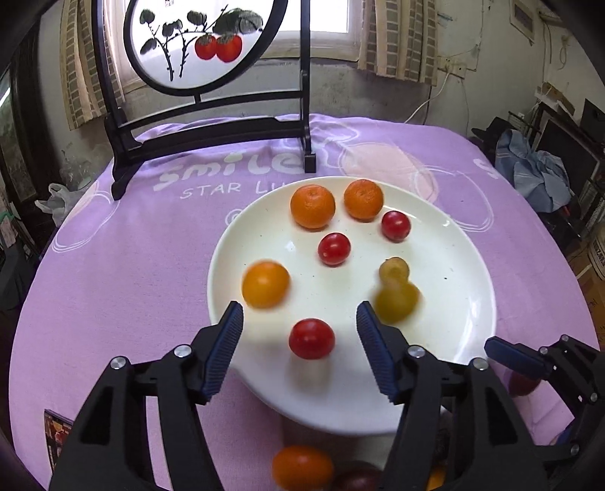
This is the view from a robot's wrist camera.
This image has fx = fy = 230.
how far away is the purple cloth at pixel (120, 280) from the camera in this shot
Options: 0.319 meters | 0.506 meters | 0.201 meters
0.201 meters
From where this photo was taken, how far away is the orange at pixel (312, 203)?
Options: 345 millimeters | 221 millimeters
221 millimeters
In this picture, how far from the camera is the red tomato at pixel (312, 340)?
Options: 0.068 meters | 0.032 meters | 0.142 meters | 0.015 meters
0.142 meters
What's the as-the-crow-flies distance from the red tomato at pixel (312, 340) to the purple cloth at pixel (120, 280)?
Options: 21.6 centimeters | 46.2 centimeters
21.6 centimeters
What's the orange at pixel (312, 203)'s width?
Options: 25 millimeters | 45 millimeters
45 millimeters
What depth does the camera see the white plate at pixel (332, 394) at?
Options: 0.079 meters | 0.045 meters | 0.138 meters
0.138 meters
